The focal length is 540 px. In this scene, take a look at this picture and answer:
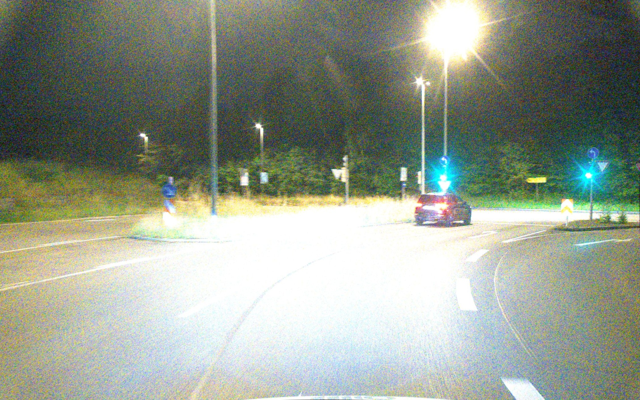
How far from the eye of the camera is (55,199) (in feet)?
86.9

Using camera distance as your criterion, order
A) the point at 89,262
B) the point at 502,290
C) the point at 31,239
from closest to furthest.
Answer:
the point at 502,290 < the point at 89,262 < the point at 31,239

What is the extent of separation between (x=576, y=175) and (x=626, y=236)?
120 feet

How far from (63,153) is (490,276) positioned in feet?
106

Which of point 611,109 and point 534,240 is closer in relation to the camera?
point 534,240

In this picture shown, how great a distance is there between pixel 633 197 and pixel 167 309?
54454 millimetres

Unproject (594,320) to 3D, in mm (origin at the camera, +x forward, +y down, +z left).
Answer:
(7085, 1555, -3541)

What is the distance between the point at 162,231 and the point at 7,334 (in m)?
10.3

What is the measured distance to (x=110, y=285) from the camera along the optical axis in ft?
27.6

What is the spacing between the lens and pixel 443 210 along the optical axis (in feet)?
85.3

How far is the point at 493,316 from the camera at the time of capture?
23.6ft

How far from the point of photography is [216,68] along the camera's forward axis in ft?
54.8

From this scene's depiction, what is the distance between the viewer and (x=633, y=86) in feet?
165

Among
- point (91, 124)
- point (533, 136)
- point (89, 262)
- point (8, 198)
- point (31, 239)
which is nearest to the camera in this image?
point (89, 262)

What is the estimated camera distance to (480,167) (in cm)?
6084

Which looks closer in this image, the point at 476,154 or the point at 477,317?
the point at 477,317

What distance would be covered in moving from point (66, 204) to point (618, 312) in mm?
25777

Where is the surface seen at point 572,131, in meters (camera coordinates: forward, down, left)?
(56.25, -6.52, -25.87)

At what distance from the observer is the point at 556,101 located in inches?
2324

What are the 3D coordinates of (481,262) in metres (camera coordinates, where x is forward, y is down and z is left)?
(13.03, 1.51, -3.78)

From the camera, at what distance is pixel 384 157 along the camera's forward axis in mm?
69558

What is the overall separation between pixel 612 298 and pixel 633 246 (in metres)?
10.9

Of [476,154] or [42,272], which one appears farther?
[476,154]
